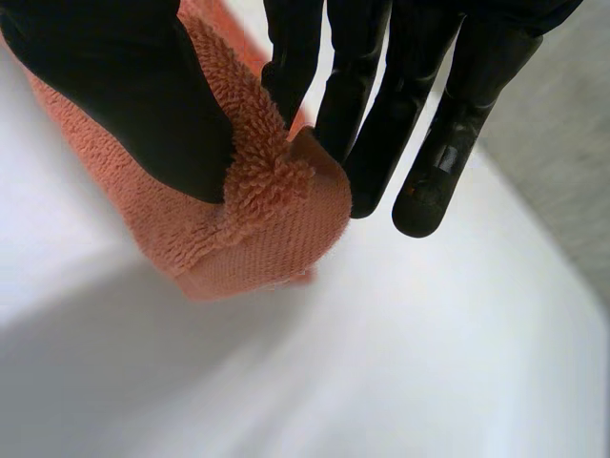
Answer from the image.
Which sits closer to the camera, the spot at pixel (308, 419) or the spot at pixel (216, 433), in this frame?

the spot at pixel (216, 433)

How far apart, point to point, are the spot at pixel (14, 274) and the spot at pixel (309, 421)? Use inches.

about 6.9 inches

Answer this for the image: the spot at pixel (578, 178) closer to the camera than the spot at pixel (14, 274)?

no

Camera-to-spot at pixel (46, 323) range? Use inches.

about 6.9 inches

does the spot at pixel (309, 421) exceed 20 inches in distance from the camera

no

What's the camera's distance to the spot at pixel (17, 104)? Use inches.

about 8.3 inches

